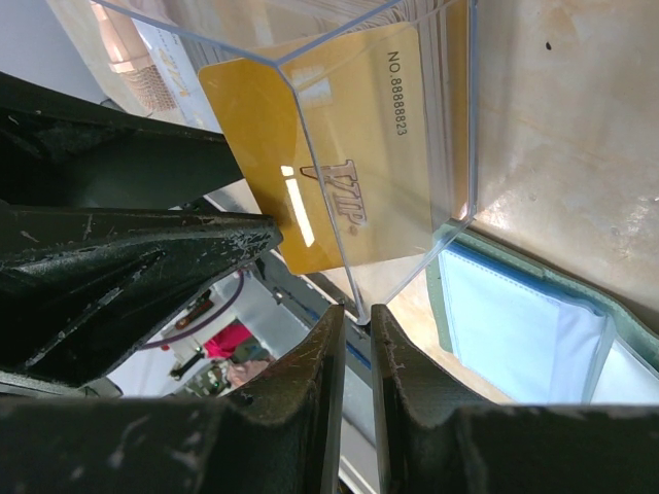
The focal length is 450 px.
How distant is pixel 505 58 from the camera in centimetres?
11.9

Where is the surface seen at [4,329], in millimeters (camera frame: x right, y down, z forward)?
(-89, 23, 130)

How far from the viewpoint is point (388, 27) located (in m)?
0.106

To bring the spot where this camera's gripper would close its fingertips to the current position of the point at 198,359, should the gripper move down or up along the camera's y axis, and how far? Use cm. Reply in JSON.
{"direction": "down", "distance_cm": 72.7}

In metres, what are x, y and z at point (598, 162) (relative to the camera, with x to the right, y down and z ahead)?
(0.073, -0.023, 0.115)

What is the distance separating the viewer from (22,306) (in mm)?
132

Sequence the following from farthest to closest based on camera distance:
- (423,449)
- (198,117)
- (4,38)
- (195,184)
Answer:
1. (4,38)
2. (198,117)
3. (195,184)
4. (423,449)

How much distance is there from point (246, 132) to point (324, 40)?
0.142 feet

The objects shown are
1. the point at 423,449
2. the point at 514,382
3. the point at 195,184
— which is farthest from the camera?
the point at 514,382

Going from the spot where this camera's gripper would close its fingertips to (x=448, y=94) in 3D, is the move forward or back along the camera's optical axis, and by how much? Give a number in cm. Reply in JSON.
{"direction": "back", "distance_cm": 2.0}

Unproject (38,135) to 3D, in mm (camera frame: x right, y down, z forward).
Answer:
(-84, -32, 136)

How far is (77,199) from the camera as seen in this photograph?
0.512 ft

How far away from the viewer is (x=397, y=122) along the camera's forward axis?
12.5 centimetres

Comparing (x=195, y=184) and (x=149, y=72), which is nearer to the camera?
(x=195, y=184)

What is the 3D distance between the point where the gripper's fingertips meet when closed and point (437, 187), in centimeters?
5.0

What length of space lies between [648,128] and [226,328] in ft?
9.970

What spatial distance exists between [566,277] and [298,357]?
10.4cm

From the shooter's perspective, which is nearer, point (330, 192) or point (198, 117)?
point (330, 192)

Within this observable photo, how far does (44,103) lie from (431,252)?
133mm

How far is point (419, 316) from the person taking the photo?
0.275 metres

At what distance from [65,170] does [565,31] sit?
149 mm

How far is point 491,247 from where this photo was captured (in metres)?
0.169

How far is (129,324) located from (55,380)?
2.5 centimetres

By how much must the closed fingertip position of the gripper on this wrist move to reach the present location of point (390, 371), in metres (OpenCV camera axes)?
(0.003, 0.003, -0.060)

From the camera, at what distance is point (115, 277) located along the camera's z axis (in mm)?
135

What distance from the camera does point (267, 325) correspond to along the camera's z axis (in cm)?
77.1

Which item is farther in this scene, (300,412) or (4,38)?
(4,38)
